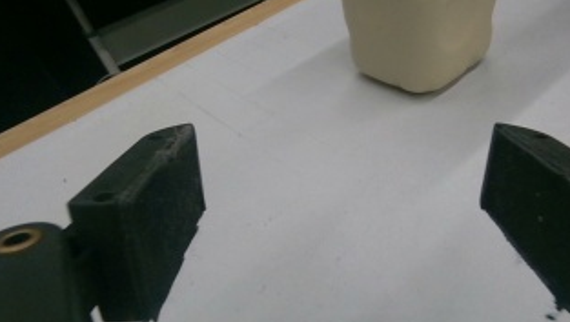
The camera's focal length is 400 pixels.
- sensor-to-cup near (419, 19) distance (cm): 22.4
- further back: pixel (97, 262) or pixel (59, 144): pixel (59, 144)
- pixel (128, 239) range from camera (cm): 7.5
- pixel (181, 279) camera range (cm): 20.1
- viewer distance to pixel (377, 79) (cm): 28.1
